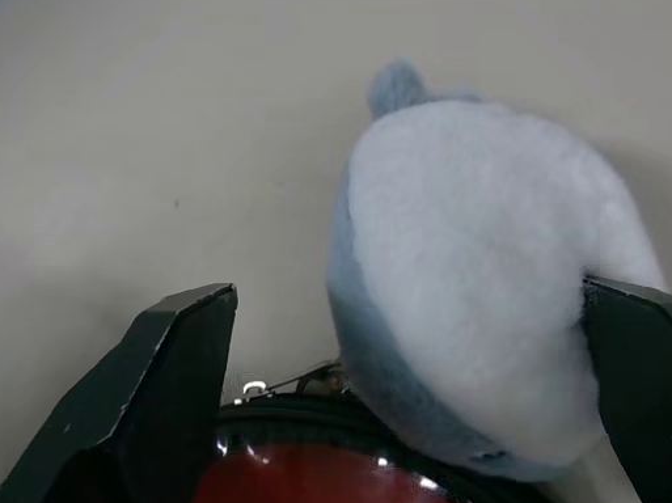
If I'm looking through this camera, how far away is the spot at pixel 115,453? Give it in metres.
0.058
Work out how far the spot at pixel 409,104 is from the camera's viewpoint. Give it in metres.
0.125
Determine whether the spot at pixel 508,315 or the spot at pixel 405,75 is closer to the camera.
spot at pixel 508,315
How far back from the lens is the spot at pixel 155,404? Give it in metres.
0.066
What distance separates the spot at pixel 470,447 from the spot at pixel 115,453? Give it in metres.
0.062
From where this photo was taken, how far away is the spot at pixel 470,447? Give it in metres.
0.094
